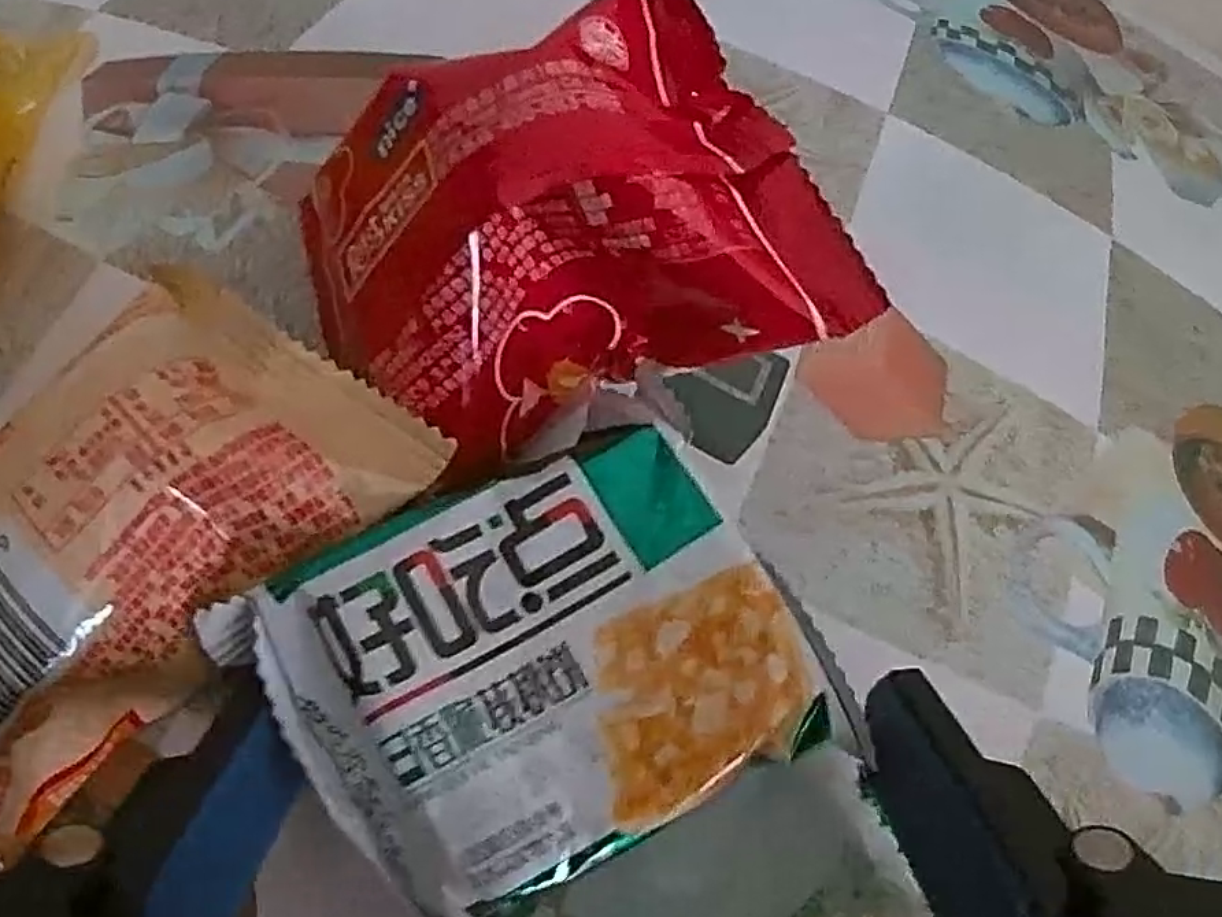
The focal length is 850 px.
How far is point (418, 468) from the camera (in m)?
0.113
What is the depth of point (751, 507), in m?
0.139
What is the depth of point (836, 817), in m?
0.120
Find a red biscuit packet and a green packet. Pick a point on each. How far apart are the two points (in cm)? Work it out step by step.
Red biscuit packet: at (536, 222), depth ≈ 10.6 cm
Green packet: at (544, 662), depth ≈ 9.9 cm
Gap in the image plane ≈ 5.5 cm
Depth gap = 10.6 - 9.9 = 0.7 cm
Distance = √(gap in the image plane² + depth gap²) = √(5.5² + 0.7²) = 5.5 cm
